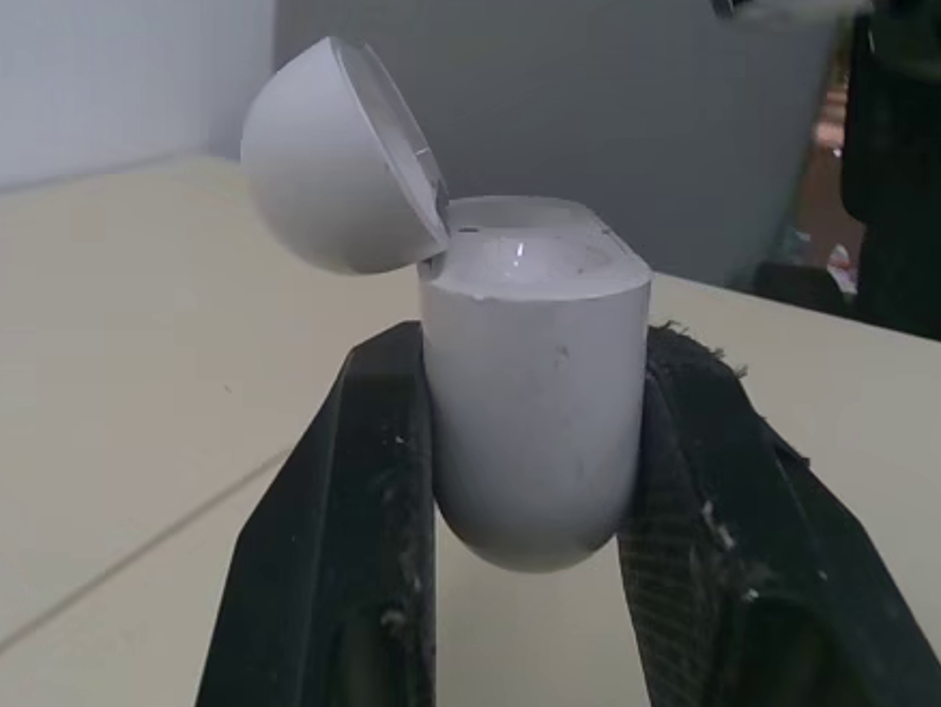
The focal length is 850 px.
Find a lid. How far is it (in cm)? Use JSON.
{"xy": [346, 185], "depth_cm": 7.1}
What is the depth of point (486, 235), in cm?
7.7
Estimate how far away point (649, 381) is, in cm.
7.8
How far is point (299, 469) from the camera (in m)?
0.068
